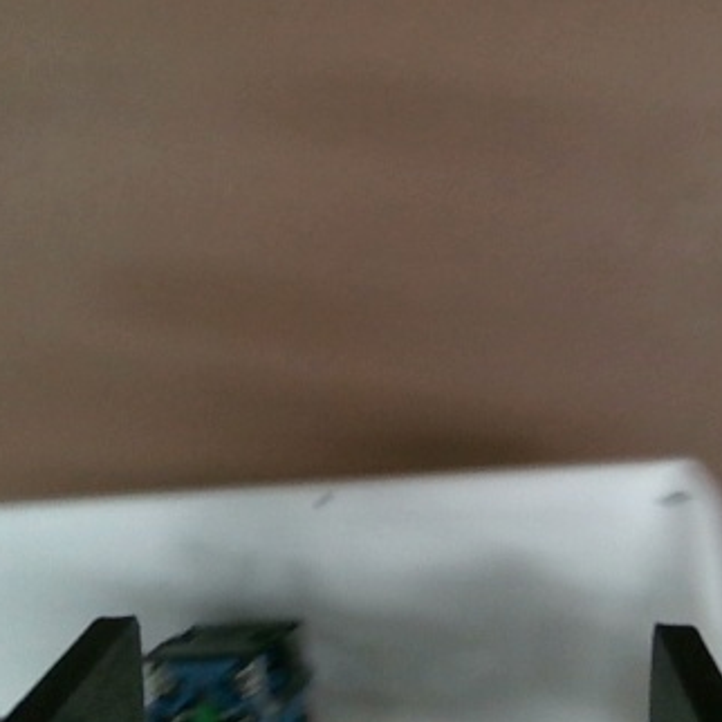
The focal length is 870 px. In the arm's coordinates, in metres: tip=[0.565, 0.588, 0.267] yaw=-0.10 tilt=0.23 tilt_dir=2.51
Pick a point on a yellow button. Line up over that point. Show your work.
Yellow button: at (229, 711)
Going straight down, the gripper lands at: (464, 554)
Gap right in the image ≈ -0.059 m
Gap up in the image ≈ -0.039 m
Image right, in the arm's axes = (cos(yaw), sin(yaw)) = (cos(-0.10), sin(-0.10)) = (0.995, -0.100)
Image up, in the arm's axes = (-sin(yaw), cos(yaw)) = (0.100, 0.995)
Move = gap right × image right + gap up × image up = -0.059 × (0.995, -0.100) + (-0.039) × (0.100, 0.995) = (-0.063, -0.033) m
Target = tip + move = (0.565, 0.588) + (-0.063, -0.033) = (0.502, 0.555) m
Distance to move = √((-0.063)² + (-0.033)²) = 0.071 m
Lined up before moving (within 0.02 m)? 0.071 ≥ 0.02, so no
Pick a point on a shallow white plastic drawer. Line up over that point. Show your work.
Shallow white plastic drawer: at (503, 611)
Going straight down, the gripper lands at: (464, 554)
Gap right in the image ≈ 0.009 m
Gap up in the image ≈ -0.016 m
Image right, in the arm's axes = (cos(yaw), sin(yaw)) = (cos(-0.10), sin(-0.10)) = (0.995, -0.100)
Image up, in the arm's axes = (-sin(yaw), cos(yaw)) = (0.100, 0.995)
Move = gap right × image right + gap up × image up = 0.009 × (0.995, -0.100) + (-0.016) × (0.100, 0.995) = (0.007, -0.017) m
Target = tip + move = (0.565, 0.588) + (0.007, -0.017) = (0.572, 0.571) m
Distance to move = √(0.007² + (-0.017)²) = 0.018 m
Lined up before moving (within 0.02 m)? 0.018 < 0.02, so yes
